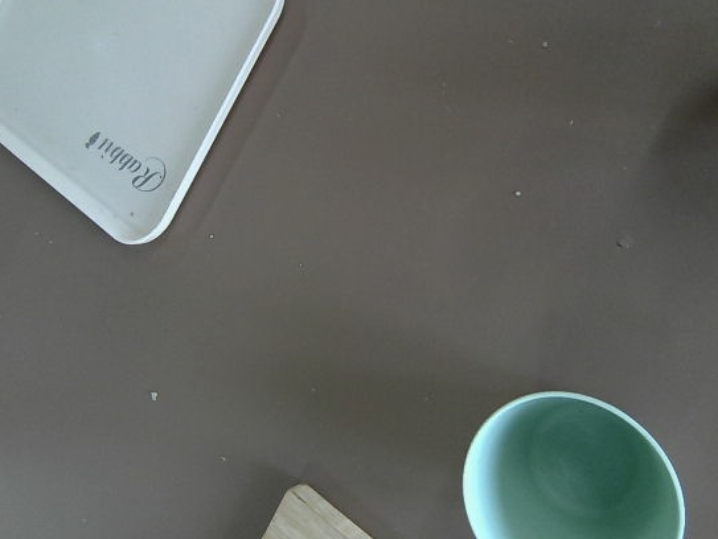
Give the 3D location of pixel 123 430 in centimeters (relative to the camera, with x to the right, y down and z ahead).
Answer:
(-16.3, 11.1, 42.6)

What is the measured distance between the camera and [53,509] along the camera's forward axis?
446 mm

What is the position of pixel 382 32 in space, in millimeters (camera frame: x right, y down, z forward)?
(14, -144, 370)

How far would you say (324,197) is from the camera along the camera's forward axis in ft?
1.230

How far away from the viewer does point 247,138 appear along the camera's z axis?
40.6 cm

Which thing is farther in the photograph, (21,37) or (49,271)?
(21,37)

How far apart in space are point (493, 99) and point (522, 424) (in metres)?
0.173

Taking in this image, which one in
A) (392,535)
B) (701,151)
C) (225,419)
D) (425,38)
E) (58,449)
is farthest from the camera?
(58,449)

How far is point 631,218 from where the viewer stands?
0.299 meters

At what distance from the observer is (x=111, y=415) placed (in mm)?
431

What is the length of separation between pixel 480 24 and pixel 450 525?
0.899 ft

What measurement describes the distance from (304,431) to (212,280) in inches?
4.62

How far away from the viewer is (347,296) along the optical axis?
0.362 metres

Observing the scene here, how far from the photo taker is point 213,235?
40.9 centimetres

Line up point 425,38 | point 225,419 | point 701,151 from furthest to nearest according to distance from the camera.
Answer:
point 225,419 > point 425,38 > point 701,151

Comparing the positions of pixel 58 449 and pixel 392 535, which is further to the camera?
pixel 58 449

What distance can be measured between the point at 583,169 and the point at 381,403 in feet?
0.545

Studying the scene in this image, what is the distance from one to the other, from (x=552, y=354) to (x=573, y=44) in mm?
163

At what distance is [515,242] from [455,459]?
0.119 meters

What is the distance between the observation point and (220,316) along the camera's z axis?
1.312ft

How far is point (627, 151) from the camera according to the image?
11.91 inches

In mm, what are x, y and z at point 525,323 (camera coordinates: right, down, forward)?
(86, 28, 315)
